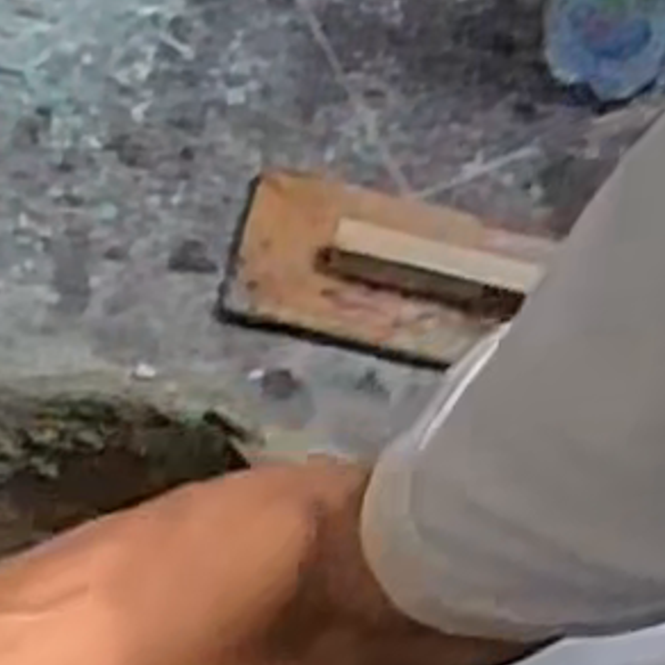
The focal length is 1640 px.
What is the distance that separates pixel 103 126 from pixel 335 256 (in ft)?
0.582

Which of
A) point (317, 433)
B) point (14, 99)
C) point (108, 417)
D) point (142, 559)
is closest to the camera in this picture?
point (142, 559)

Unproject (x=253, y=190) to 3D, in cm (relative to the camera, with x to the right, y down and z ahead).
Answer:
(-4.7, -8.5, 98.4)

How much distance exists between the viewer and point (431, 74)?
1.040 meters

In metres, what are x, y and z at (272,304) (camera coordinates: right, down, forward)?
(-0.035, -0.017, 0.958)

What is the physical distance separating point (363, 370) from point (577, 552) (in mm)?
571

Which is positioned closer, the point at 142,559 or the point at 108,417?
the point at 142,559

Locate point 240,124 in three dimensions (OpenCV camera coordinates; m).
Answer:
(-0.058, -0.130, 1.024)

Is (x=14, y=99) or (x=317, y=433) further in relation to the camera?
(x=14, y=99)

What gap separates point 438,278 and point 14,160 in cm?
27.0

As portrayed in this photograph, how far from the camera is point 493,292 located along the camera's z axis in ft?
3.102

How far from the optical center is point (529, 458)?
1.255 ft

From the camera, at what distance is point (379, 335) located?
0.953 metres

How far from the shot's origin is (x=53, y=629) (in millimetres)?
435

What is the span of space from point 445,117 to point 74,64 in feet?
0.773

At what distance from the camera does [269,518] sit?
45.9 centimetres

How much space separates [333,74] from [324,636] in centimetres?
62.2

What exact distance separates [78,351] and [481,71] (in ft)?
1.024

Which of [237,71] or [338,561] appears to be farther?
[237,71]

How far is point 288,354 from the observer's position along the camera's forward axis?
0.958m

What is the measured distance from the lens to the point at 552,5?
104.3 centimetres

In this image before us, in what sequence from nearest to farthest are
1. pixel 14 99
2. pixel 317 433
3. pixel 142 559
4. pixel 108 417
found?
pixel 142 559 → pixel 108 417 → pixel 317 433 → pixel 14 99

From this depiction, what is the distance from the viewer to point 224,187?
1007mm
